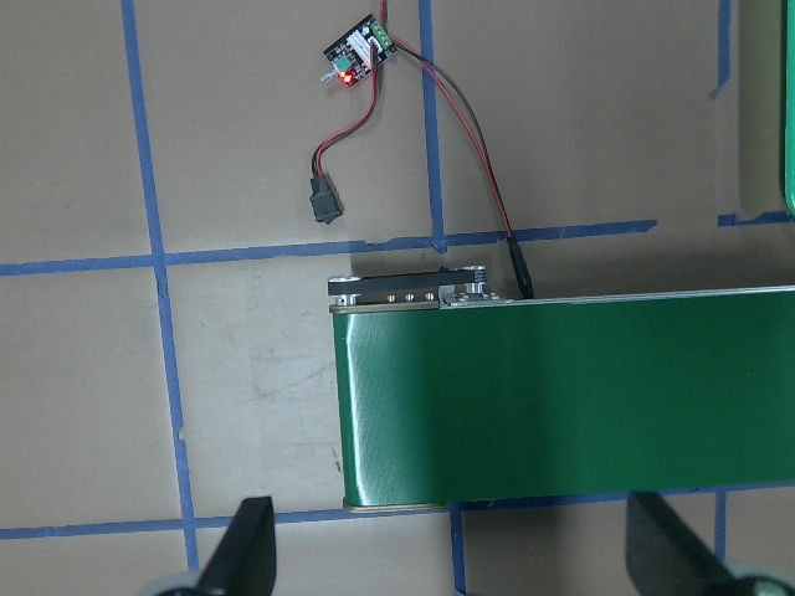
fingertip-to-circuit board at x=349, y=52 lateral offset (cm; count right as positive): -5.6
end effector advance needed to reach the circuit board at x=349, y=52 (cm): 33.2
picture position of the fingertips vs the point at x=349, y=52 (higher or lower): lower
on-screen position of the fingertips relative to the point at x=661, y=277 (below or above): below
